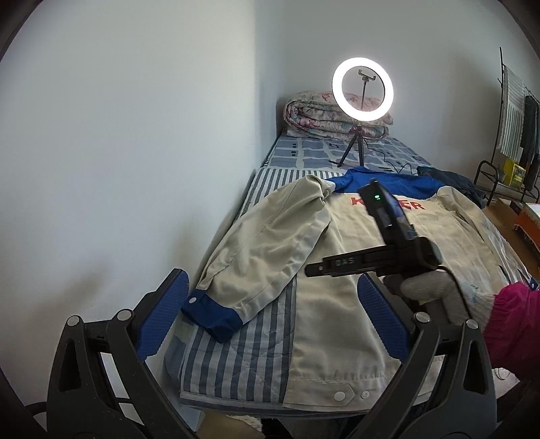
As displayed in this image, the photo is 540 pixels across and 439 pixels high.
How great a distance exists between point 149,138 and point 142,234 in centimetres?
11.0

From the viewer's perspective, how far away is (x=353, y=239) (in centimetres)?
43.2

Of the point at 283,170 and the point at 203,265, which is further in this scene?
the point at 283,170

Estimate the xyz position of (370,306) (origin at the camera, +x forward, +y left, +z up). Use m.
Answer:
(0.091, -0.052, -0.048)

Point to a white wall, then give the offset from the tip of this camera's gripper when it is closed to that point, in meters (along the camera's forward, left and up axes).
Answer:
(118, 152), offset (0.020, 0.142, 0.092)

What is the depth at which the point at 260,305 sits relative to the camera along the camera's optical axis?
0.295 meters

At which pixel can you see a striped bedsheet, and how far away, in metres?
(236, 355), 0.241 metres

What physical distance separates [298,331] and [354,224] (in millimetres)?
305

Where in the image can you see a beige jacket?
[337, 315]

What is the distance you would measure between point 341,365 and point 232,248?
0.281 meters

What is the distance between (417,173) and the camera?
70.8cm

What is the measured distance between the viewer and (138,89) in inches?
6.06

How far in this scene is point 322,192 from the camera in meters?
0.546

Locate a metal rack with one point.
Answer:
(496,179)

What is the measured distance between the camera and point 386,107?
65.4 centimetres

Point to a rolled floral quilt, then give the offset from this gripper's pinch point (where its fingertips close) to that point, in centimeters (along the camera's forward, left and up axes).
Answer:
(324,115), offset (105.0, -34.5, 65.9)

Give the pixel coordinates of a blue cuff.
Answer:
(216, 317)

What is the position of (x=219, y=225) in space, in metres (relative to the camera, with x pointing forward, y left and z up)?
(0.443, 0.111, -0.026)

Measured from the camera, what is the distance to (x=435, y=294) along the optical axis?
12.7cm

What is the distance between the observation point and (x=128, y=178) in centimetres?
17.3

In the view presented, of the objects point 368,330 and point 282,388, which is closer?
point 282,388

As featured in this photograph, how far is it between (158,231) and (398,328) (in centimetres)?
26.0

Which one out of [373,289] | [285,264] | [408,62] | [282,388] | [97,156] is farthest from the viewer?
[408,62]
